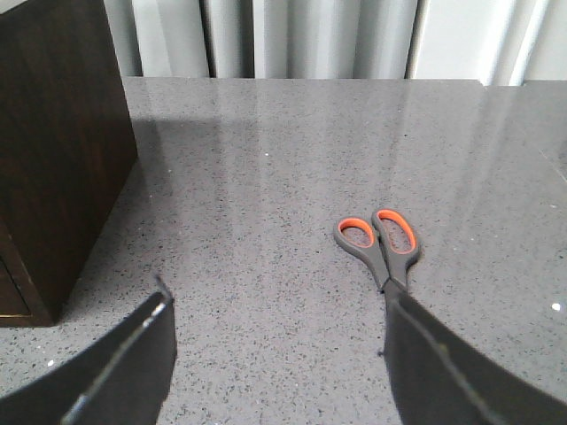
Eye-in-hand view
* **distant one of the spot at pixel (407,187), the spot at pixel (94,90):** the spot at pixel (407,187)
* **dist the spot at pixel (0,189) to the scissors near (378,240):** 302 mm
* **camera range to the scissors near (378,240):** 411 mm
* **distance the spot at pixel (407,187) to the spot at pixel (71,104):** 343 mm
